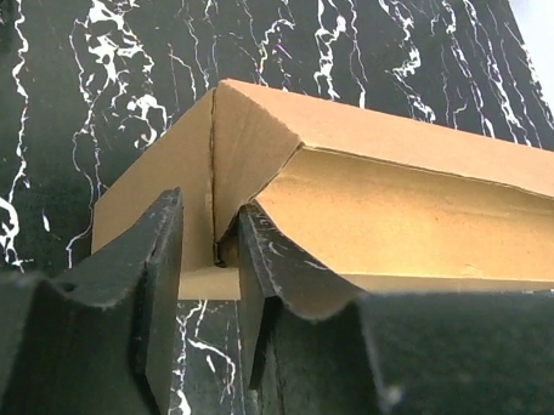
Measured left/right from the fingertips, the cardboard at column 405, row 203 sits 7.8 cm right.
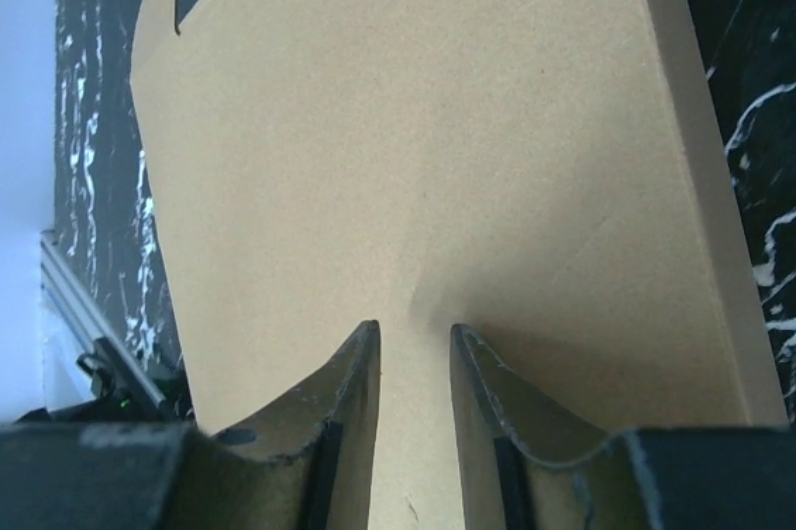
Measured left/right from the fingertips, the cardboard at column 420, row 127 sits 0.2 cm right.
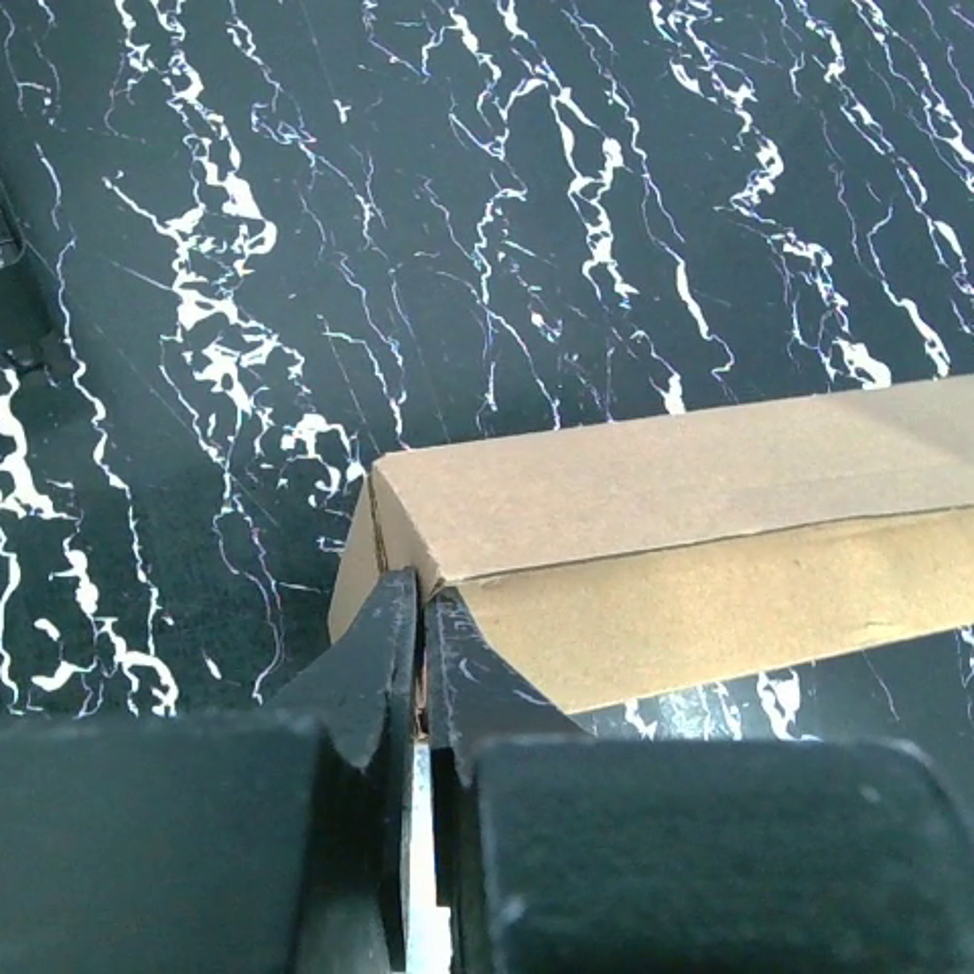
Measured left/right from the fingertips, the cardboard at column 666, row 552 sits 4.9 cm right.
